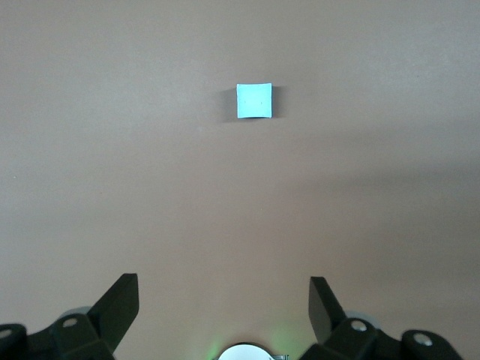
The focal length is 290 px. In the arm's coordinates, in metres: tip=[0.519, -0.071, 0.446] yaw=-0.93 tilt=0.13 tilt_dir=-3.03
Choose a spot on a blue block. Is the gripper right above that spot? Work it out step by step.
Blue block: at (253, 97)
Spot straight below the gripper: (251, 170)
Error right in the image ≈ 0.008 m
Error up in the image ≈ 0.140 m
Image right, in the arm's axes = (cos(yaw), sin(yaw)) = (cos(-0.93), sin(-0.93)) = (0.598, -0.802)
Image up, in the arm's axes = (-sin(yaw), cos(yaw)) = (0.802, 0.598)
Move = error right × image right + error up × image up = 0.008 × (0.598, -0.802) + 0.140 × (0.802, 0.598) = (0.117, 0.077) m
Target = tip + move = (0.519, -0.071) + (0.117, 0.077) = (0.636, 0.006) m
Distance to move = √(0.117² + 0.077²) = 0.140 m
Lined up (within 0.02 m)? 0.140 ≥ 0.02, so no
